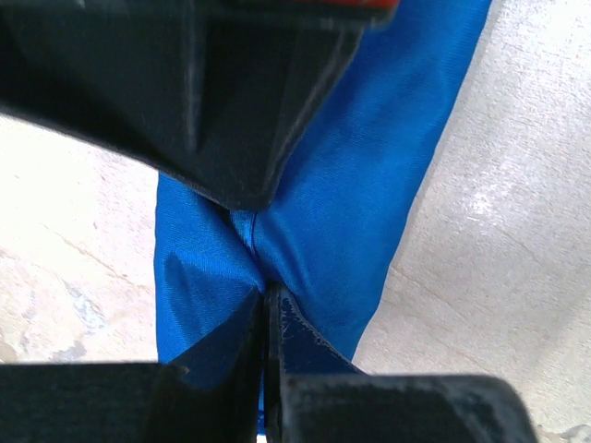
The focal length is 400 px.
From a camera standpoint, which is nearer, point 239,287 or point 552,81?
point 552,81

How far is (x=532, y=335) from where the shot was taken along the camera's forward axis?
14.6 cm

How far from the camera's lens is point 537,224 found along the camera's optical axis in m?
0.130

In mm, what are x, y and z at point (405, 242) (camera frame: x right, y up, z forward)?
(39, -7, 139)

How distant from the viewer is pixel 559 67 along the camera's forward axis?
112mm

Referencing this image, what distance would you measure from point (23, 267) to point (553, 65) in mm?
213

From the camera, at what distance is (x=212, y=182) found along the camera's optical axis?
10.7cm

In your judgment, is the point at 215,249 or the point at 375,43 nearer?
the point at 375,43

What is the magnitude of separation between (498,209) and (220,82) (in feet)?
0.326

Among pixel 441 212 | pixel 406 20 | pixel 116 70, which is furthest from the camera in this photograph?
pixel 441 212

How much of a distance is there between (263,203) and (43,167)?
9.5cm

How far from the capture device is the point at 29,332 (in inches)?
7.43

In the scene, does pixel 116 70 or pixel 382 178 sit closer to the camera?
pixel 116 70

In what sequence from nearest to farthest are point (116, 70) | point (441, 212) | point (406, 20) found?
1. point (116, 70)
2. point (406, 20)
3. point (441, 212)

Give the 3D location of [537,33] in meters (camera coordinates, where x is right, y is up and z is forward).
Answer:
(0.067, 0.052, 0.110)

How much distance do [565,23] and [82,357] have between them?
22.9 centimetres

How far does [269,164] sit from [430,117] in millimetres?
53

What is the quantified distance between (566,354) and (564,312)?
0.019m

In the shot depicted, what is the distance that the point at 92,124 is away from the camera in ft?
0.262

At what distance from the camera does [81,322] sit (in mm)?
180

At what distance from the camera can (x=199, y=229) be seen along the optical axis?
135mm

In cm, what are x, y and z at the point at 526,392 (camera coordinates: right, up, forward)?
(9.2, -6.8, 15.6)

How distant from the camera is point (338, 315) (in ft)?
0.480
